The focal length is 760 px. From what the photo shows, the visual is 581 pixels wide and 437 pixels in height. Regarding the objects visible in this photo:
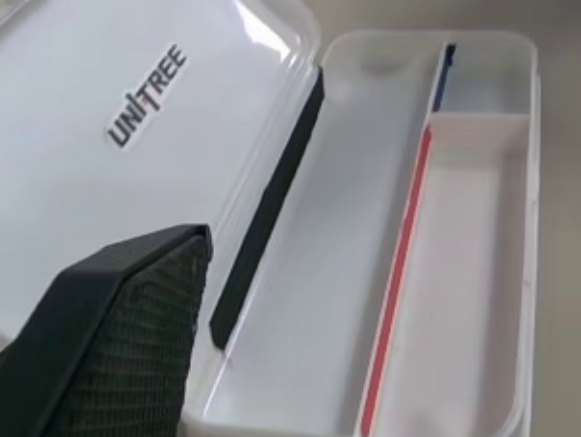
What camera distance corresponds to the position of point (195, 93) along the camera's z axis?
0.815 ft

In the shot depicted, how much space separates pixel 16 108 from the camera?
0.205 meters

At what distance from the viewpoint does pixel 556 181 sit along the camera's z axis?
247mm

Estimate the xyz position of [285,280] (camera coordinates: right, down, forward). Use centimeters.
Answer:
(-0.1, 1.9, 23.9)

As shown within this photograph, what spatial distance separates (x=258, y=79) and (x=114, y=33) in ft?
0.181

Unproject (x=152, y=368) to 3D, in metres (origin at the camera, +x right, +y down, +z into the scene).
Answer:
(-0.014, 0.016, 0.084)

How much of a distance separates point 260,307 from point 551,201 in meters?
0.100

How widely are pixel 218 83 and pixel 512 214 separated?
4.19 inches

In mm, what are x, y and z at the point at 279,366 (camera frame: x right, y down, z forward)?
(-2, 41, 214)

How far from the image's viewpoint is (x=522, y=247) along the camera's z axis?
0.227 meters

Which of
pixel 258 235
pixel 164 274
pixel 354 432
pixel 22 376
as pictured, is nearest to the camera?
pixel 22 376

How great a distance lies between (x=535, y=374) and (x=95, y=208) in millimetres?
123

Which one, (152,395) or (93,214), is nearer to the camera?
(152,395)

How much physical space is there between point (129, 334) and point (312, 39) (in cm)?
23.2

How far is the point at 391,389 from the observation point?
0.662 ft

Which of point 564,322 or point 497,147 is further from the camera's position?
point 497,147

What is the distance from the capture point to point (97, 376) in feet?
0.230

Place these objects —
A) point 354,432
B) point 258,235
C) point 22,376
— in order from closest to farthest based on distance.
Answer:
point 22,376
point 354,432
point 258,235

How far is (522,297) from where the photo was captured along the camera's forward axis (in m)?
0.196

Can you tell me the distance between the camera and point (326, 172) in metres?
0.274

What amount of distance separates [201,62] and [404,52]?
0.326 feet

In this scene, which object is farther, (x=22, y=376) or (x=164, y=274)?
(x=164, y=274)

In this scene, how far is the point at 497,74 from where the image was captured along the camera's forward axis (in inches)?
11.59
